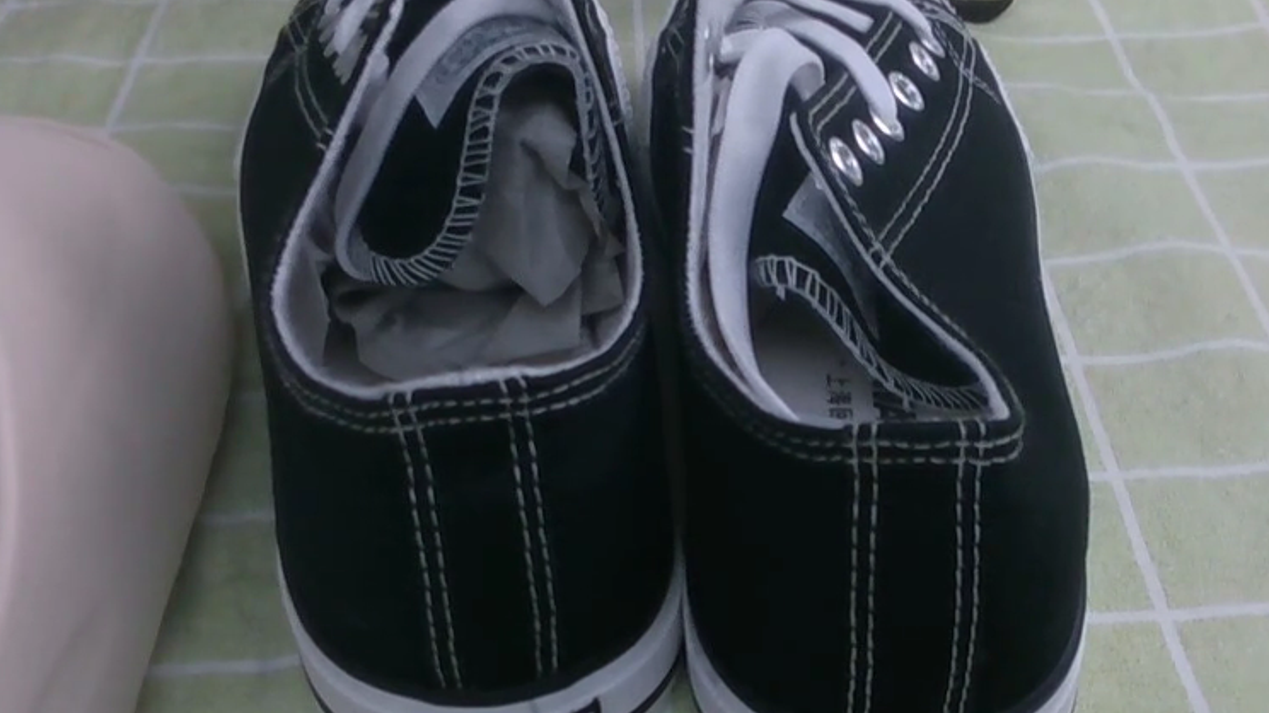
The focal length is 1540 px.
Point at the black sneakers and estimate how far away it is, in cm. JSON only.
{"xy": [660, 575], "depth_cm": 24.9}
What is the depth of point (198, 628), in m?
0.297
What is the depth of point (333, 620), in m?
0.233
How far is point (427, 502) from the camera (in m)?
0.215
